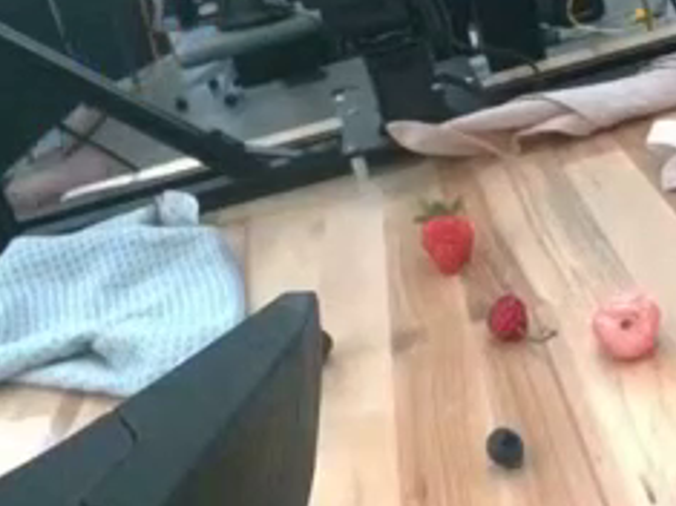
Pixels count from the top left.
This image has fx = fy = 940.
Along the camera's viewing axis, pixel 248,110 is 1125 millimetres out.
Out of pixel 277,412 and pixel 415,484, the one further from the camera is pixel 415,484.
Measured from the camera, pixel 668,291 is 458 millimetres away.
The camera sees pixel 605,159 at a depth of 628 millimetres.
